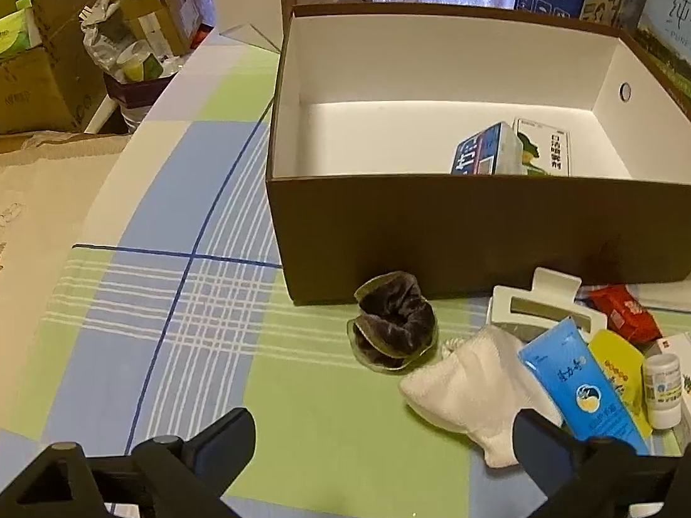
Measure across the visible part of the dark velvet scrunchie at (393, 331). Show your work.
True span ~ 5.9 cm
Edges: (349, 342), (432, 307)
Apparent span = sqrt((432 - 349)**2 + (342 - 307)**2) = 90 px
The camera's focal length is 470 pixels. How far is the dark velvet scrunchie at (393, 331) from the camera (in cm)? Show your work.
Distance from the camera = focal length * true span / apparent span = 470 * 5.9 / 90 = 30.8 cm
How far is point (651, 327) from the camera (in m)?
0.319
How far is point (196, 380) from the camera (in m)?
0.300
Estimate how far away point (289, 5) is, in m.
0.467
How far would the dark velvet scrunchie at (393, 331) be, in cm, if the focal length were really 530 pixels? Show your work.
Distance from the camera = focal length * true span / apparent span = 530 * 5.9 / 90 = 34.7 cm
